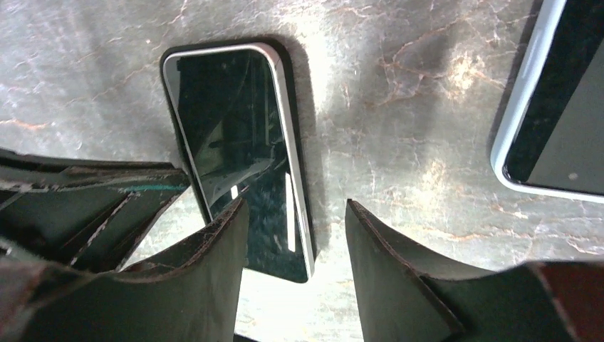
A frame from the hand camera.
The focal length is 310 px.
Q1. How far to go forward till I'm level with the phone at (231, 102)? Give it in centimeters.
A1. About 4.9 centimetres.

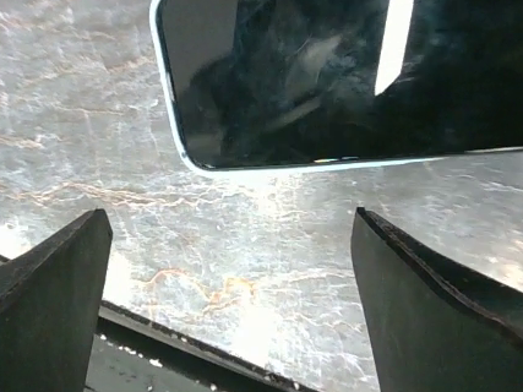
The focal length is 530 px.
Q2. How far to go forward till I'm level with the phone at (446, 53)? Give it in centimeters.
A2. About 5.2 centimetres.

